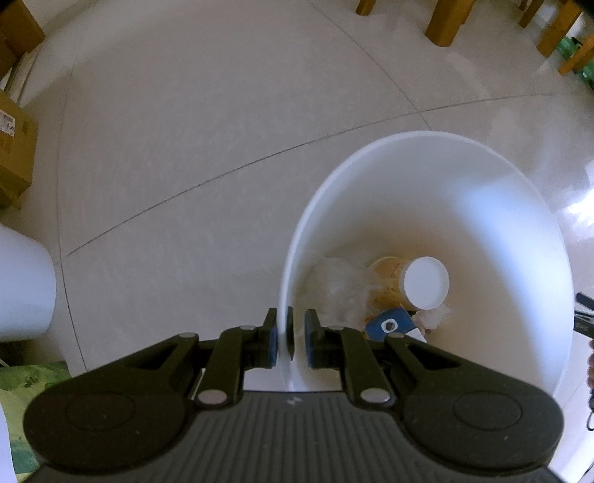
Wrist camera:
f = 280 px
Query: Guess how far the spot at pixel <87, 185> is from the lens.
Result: About 43.5cm.
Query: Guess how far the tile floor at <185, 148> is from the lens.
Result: About 45.7cm.
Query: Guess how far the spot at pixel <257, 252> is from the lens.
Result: About 41.9cm.
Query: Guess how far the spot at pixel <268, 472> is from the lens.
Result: About 4.0cm.
